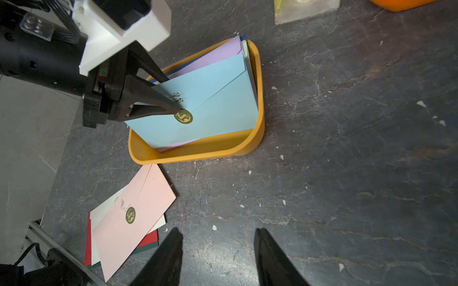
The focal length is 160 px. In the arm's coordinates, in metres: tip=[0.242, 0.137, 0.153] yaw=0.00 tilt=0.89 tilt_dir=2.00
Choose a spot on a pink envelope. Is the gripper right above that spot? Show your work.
Pink envelope: at (134, 213)
Spot straight below the gripper: (269, 215)
Offset right in the image ≈ -0.272 m
Offset up in the image ≈ -0.007 m
Image right, in the arm's axes = (cos(yaw), sin(yaw)) = (cos(0.00), sin(0.00)) = (1.000, 0.000)
Image up, in the arm's axes = (-sin(yaw), cos(yaw)) = (0.000, 1.000)
Move = offset right × image right + offset up × image up = -0.272 × (1.000, 0.000) + (-0.007) × (0.000, 1.000) = (-0.272, -0.007) m
Goal = tip + move = (0.242, 0.137) + (-0.272, -0.007) = (-0.030, 0.130) m
Distance to move = √((-0.272)² + (-0.007)²) = 0.272 m
Lined up (within 0.02 m)? 0.272 ≥ 0.02, so no
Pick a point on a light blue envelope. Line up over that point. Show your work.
Light blue envelope: at (211, 104)
Spot straight below the gripper: (269, 215)
Offset right in the image ≈ -0.051 m
Offset up in the image ≈ 0.132 m
Image right, in the arm's axes = (cos(yaw), sin(yaw)) = (cos(0.00), sin(0.00)) = (1.000, 0.000)
Image up, in the arm's axes = (-sin(yaw), cos(yaw)) = (0.000, 1.000)
Move = offset right × image right + offset up × image up = -0.051 × (1.000, 0.000) + 0.132 × (0.000, 1.000) = (-0.051, 0.132) m
Goal = tip + move = (0.242, 0.137) + (-0.051, 0.132) = (0.191, 0.269) m
Distance to move = √((-0.051)² + 0.132²) = 0.142 m
Lined up before the move (within 0.02 m)? 0.142 ≥ 0.02, so no
